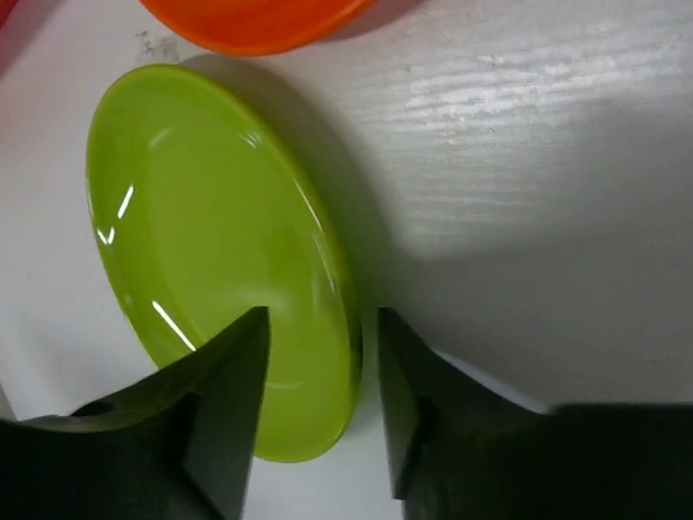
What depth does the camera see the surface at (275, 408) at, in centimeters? 19.5
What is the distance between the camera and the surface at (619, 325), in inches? 4.2
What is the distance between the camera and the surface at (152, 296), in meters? 0.228
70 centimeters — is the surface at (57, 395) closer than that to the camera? Yes
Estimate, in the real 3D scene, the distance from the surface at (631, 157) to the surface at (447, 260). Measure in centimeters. 4.9
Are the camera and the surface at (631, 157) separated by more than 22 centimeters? No
